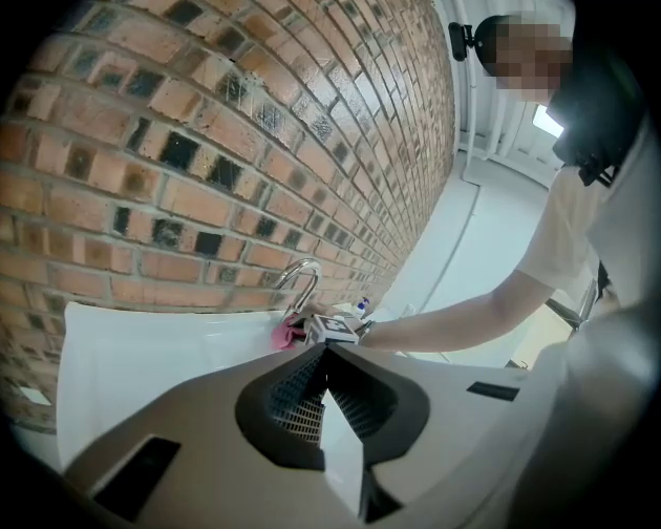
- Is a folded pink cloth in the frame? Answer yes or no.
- yes
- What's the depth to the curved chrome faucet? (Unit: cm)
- ~40.9 centimeters
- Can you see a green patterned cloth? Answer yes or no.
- no
